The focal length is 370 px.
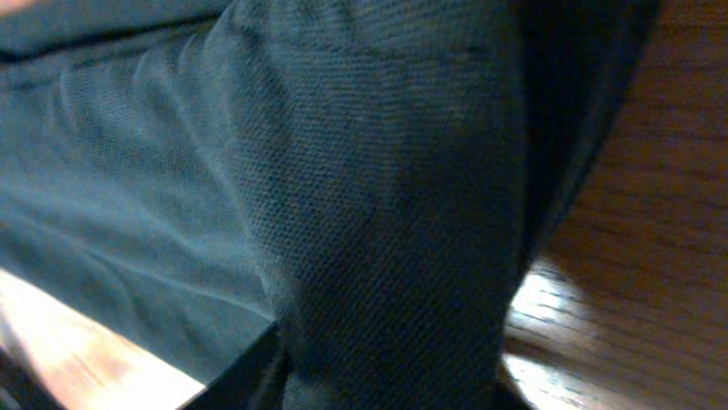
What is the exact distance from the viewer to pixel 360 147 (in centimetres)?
6.6

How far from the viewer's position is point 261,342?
0.251ft

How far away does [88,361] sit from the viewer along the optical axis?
27.5 centimetres

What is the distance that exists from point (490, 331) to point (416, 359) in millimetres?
14

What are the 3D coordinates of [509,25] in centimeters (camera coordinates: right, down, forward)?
(2.3, -2.7, 5.7)

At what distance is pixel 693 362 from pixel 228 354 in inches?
5.55

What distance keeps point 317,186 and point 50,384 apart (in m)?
0.478

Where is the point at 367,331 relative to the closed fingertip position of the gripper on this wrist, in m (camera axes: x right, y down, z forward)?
(0.002, -0.011, -0.026)

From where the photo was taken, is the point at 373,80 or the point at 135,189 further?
the point at 135,189

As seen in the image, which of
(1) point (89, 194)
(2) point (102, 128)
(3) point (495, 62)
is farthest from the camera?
(1) point (89, 194)

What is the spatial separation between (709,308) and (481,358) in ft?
0.128

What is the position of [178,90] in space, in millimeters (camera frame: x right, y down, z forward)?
(-52, -32, 105)

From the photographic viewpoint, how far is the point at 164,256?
0.469 feet

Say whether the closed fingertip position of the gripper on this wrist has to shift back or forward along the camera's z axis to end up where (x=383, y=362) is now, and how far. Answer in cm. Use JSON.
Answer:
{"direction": "back", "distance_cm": 2.5}

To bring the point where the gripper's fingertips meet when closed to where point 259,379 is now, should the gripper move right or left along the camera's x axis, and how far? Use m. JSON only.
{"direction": "left", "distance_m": 0.017}

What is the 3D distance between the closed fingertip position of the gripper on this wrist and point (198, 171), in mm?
69

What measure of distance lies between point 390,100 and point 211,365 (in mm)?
143

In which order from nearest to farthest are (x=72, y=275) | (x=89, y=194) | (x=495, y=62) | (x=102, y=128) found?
(x=495, y=62), (x=102, y=128), (x=89, y=194), (x=72, y=275)

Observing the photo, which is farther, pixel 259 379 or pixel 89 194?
pixel 89 194

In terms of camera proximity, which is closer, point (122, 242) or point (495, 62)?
point (495, 62)

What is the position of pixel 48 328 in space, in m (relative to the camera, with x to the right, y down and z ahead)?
(-0.256, 0.103, 0.300)

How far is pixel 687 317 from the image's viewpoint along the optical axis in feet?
0.211

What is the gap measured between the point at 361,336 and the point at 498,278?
2.7cm

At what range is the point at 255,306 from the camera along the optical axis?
121mm

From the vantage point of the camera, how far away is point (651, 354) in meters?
0.070

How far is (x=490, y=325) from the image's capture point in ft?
0.211

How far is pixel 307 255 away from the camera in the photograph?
71mm
